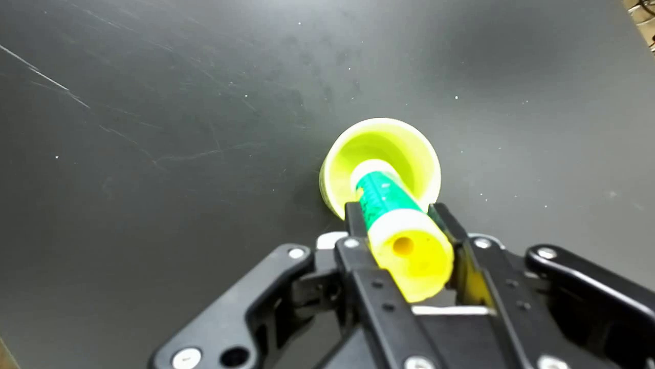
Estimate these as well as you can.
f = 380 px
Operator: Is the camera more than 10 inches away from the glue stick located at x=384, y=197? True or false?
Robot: false
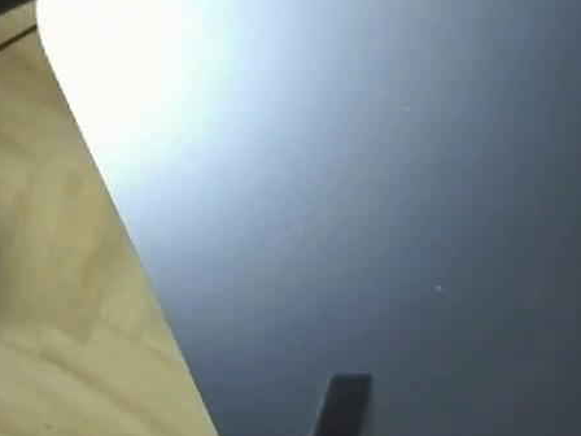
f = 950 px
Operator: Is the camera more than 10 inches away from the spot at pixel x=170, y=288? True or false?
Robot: true
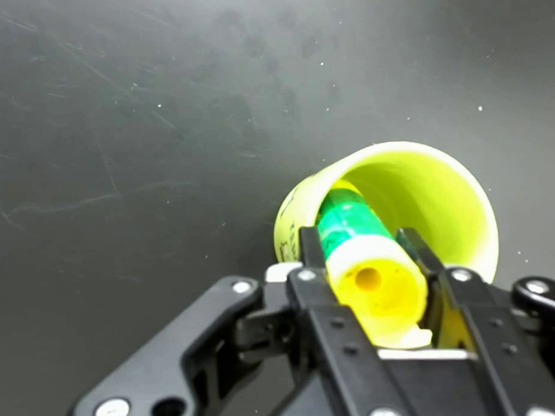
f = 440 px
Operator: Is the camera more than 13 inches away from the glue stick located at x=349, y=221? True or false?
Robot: false
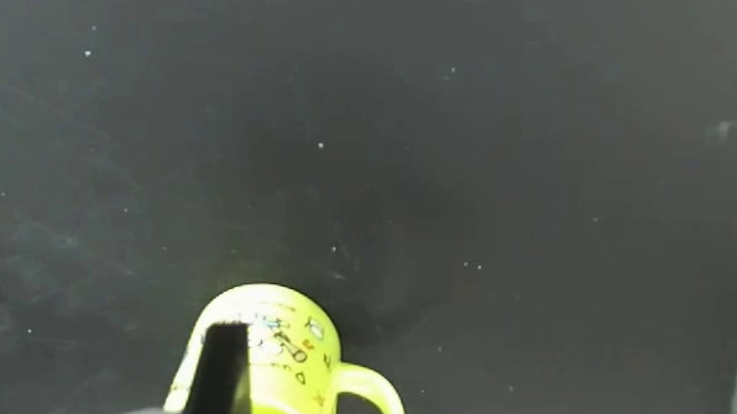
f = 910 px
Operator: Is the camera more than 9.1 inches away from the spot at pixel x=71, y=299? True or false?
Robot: true
